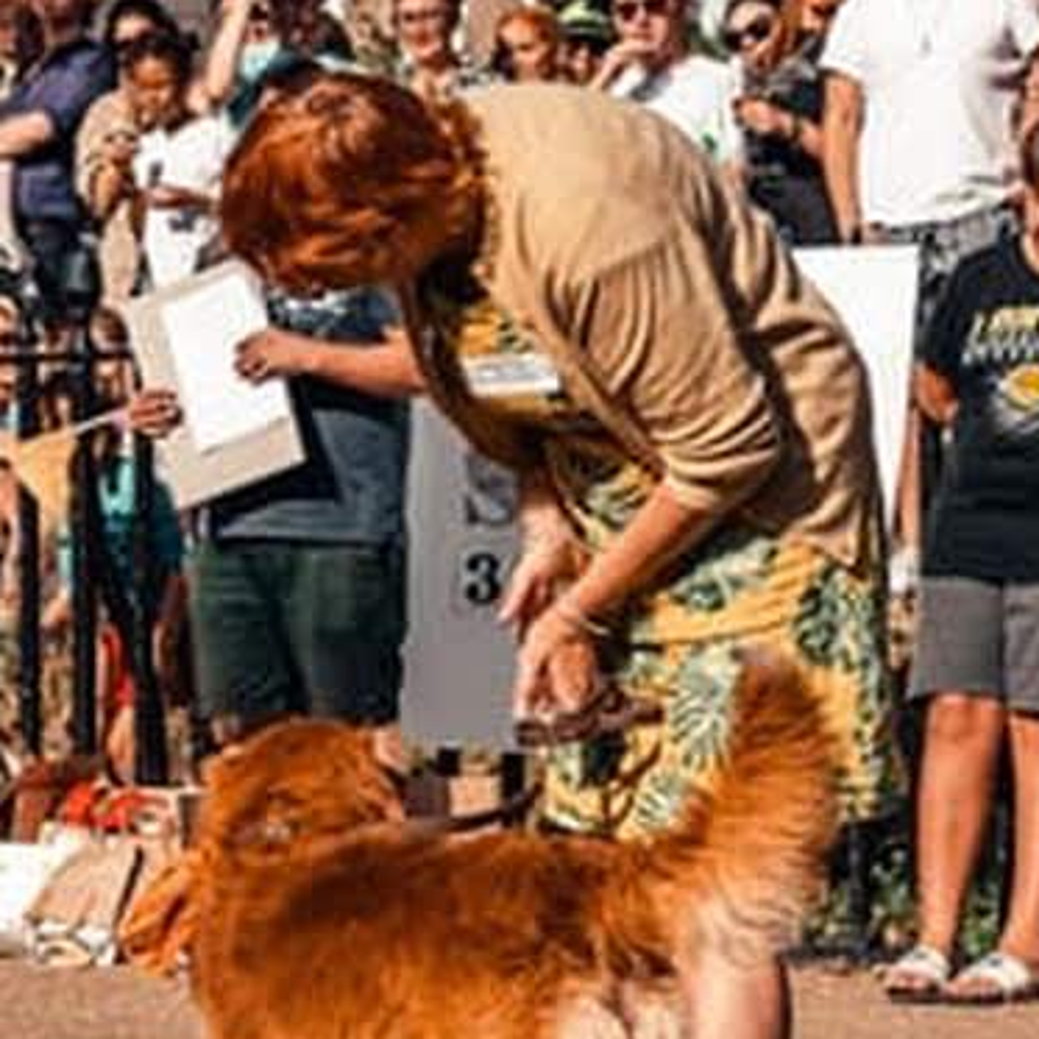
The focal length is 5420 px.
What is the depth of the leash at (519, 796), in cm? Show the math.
Endpoints: (408, 810), (664, 715)
Real size ≈ 36.8 cm
Size in the image = √((664 - 408)² + (810 - 715)²) = 273 px
Distance from the camera = focal length · real size / size in the image = 5420 · 36.8 / 273 = 730.6 cm
